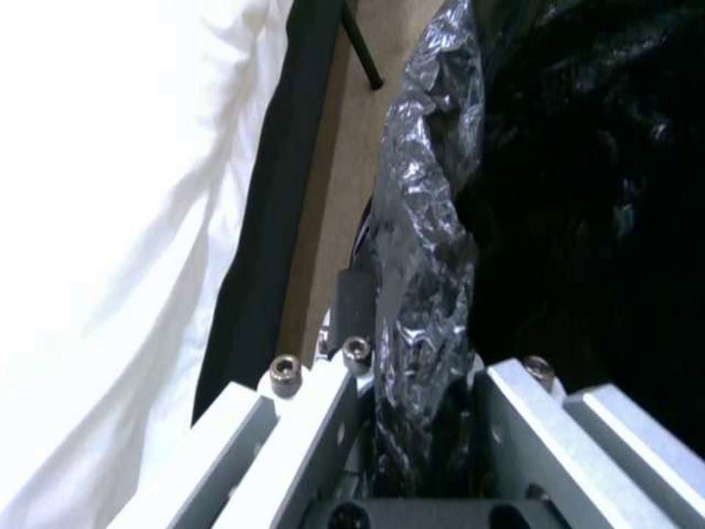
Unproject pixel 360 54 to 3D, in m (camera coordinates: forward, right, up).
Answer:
(0.774, 0.023, 0.343)

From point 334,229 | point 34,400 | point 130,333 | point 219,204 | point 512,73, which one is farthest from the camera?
point 334,229

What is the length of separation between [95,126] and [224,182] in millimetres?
104

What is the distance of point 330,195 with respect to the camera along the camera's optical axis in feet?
2.489

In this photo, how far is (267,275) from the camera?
0.396 meters

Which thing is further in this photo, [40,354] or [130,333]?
[130,333]

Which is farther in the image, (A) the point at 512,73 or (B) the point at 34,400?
(B) the point at 34,400

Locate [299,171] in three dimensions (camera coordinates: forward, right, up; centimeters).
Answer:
(47.3, -6.6, 9.3)

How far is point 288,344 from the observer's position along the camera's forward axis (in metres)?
0.668

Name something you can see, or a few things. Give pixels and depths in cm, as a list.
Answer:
- crinkled liner [418,242]: 8.6 cm

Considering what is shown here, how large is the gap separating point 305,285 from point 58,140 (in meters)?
0.508

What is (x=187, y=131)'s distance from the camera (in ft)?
0.875

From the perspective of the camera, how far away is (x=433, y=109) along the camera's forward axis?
10.2 cm

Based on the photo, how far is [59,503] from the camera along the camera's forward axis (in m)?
0.183

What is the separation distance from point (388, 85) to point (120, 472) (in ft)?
2.445

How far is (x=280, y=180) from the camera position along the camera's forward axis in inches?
16.84

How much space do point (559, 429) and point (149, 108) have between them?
269 mm

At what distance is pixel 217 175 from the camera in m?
0.299
